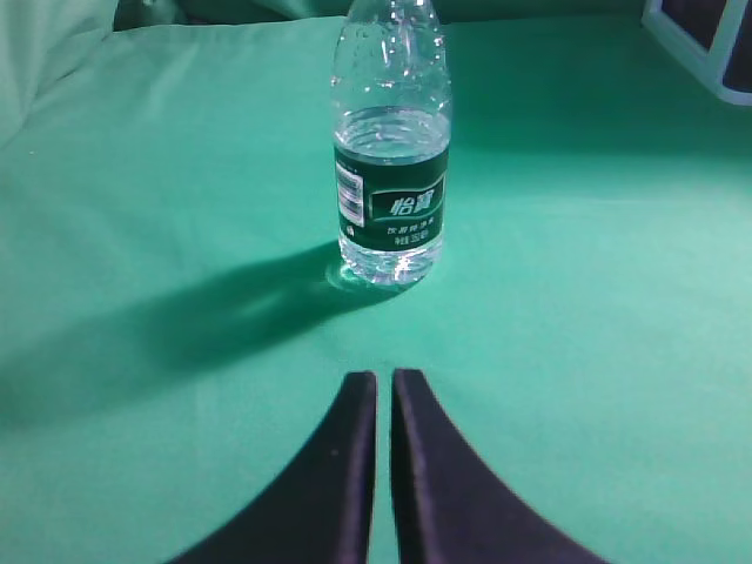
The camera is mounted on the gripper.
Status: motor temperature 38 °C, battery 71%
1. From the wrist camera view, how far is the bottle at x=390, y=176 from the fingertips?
Estimated at 0.172 m.
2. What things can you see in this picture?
A labelled plastic bottle, a green surface, dark gripper fingers
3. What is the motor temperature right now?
The motor temperature is 38 °C.
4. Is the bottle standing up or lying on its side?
It is standing upright.
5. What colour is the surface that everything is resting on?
The surface is green.
